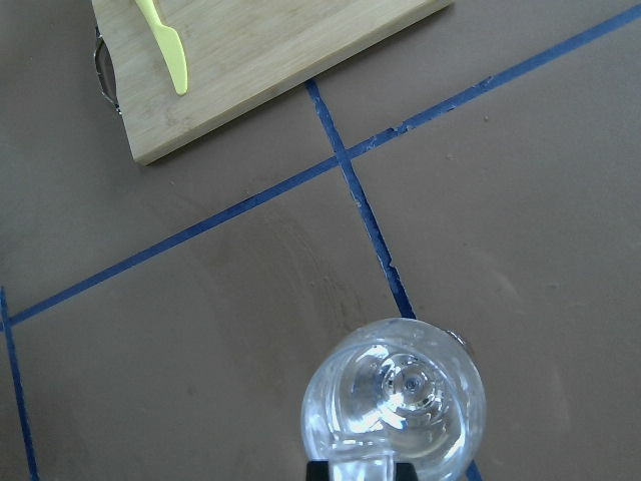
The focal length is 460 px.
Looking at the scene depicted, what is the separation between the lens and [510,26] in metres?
0.38

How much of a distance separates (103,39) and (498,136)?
41.2cm

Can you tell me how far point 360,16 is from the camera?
1.324 feet

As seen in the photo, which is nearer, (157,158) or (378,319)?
(378,319)

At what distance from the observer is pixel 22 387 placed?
475 mm

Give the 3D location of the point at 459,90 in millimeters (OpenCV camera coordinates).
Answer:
(114, -123, 384)

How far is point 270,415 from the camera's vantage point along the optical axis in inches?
15.40

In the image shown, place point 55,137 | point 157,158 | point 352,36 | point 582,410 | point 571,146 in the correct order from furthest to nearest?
point 55,137
point 157,158
point 352,36
point 571,146
point 582,410

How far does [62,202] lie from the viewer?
1.628 ft

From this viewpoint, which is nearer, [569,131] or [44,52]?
[569,131]

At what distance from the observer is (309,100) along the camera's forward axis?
0.42 metres

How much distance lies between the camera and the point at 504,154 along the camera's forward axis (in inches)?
14.41

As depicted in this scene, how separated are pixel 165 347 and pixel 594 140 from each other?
40.1cm

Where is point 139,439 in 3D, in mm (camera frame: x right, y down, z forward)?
(-167, 184, 425)

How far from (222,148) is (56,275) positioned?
0.22 metres

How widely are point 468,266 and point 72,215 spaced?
1.316 ft

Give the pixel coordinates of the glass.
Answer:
(394, 400)

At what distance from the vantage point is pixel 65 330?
46.9cm
